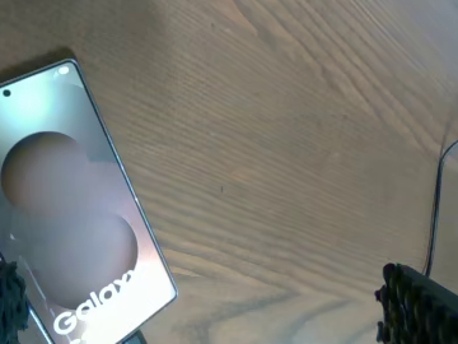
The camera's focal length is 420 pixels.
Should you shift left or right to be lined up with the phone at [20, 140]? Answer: Should be left.
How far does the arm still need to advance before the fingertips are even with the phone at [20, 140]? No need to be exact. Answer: About 11 cm, forward only.
